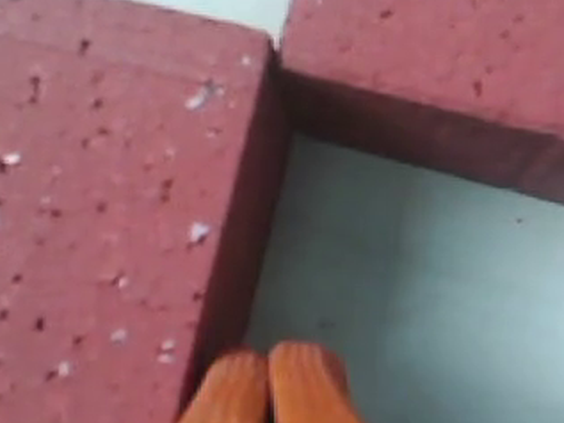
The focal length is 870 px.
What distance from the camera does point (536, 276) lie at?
153 millimetres

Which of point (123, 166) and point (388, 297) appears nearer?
point (123, 166)

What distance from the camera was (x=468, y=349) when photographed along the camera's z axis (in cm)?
15.3

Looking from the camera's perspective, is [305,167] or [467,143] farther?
[305,167]

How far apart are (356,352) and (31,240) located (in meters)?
0.06

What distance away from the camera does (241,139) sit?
0.375 ft

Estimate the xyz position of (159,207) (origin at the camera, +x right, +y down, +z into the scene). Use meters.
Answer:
(-0.016, -0.001, 0.115)

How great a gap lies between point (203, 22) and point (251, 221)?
0.03 metres

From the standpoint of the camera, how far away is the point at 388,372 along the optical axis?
154 millimetres

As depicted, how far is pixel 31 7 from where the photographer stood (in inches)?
4.67

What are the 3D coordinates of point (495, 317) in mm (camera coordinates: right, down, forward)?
(37, 18, 153)

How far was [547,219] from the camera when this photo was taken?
6.08 inches

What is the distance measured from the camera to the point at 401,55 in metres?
0.11

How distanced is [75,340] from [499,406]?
76mm

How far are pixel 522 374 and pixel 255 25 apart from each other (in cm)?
7.8

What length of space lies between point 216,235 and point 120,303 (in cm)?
1.5

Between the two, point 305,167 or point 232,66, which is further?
point 305,167

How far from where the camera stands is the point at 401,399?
0.15m

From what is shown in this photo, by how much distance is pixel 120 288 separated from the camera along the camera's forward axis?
0.373ft

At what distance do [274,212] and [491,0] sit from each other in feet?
0.20

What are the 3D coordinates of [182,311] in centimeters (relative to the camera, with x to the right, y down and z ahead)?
(-1.3, 1.3, 11.3)
